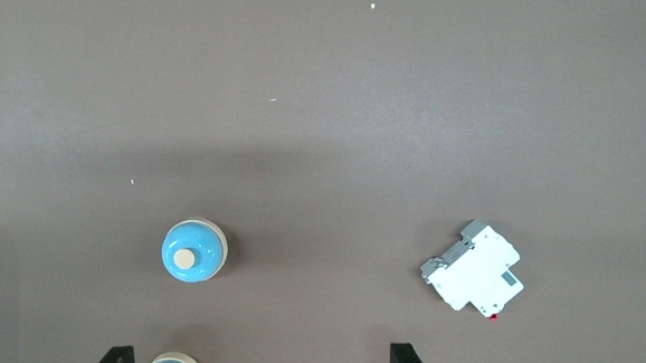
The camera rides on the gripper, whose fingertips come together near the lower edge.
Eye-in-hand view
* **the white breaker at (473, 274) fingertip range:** 11.4 inches
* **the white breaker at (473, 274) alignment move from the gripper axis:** right 7.0 inches; down 1.5 inches
